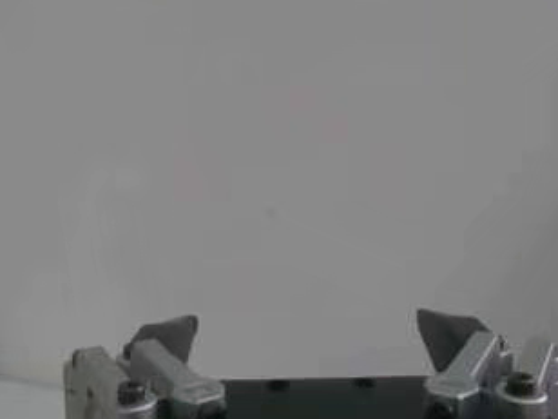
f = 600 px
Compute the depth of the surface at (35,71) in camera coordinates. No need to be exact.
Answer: The depth is 50cm.
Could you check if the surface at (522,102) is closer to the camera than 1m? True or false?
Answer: true
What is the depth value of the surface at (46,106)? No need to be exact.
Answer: Roughly 50cm.
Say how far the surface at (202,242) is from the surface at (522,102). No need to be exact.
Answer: Approximately 30cm.
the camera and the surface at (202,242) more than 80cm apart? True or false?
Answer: false
